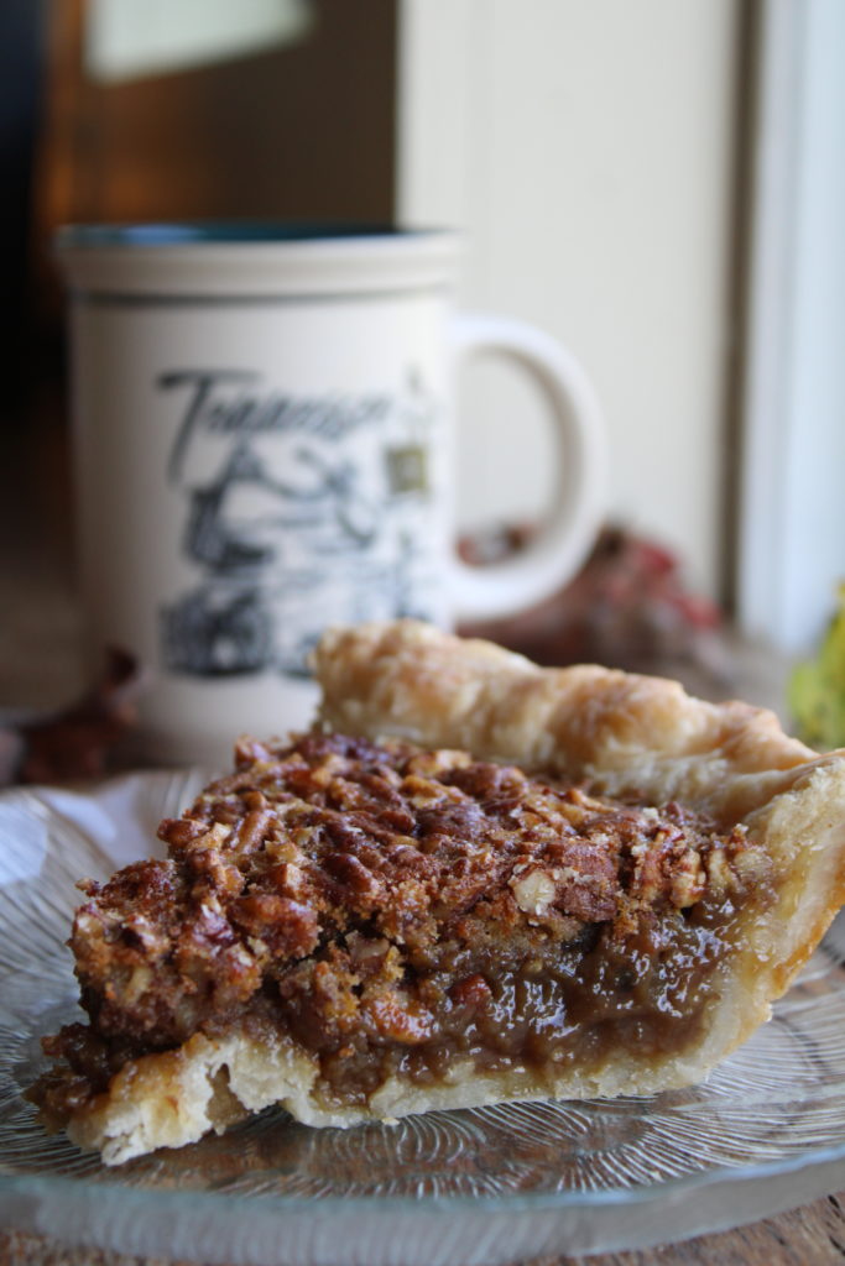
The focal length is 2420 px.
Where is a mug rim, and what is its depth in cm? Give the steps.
Pixel: (256, 259)
Edge pixels: (58, 259), (458, 259)
Apparent span = 458 - 58 = 400 px
True span ≈ 7.9 cm
Depth = focal length * true span / apparent span = 2420 * 7.9 / 400 = 47.8 cm
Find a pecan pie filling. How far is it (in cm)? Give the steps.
Pixel: (403, 920)
Edge pixels: (73, 946), (768, 895)
Apparent span = sqrt((768 - 73)^2 + (946 - 895)^2) = 697 px
True span ≈ 10.2 cm
Depth = focal length * true span / apparent span = 2420 * 10.2 / 697 = 35.4 cm
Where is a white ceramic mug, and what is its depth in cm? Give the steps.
Pixel: (282, 456)
Edge pixels: (146, 756), (389, 231)
Apparent span = sqrt((389 - 146)^2 + (756 - 231)^2) = 579 px
True span ≈ 11.6 cm
Depth = focal length * true span / apparent span = 2420 * 11.6 / 579 = 48.5 cm
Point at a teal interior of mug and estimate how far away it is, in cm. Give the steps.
Pixel: (224, 233)
Edge pixels: (60, 235), (422, 230)
Apparent span = sqrt((422 - 60)^2 + (235 - 230)^2) = 362 px
True span ≈ 7.6 cm
Depth = focal length * true span / apparent span = 2420 * 7.6 / 362 = 50.8 cm
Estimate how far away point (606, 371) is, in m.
0.671
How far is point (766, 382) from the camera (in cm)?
66.1
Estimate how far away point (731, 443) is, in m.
0.679
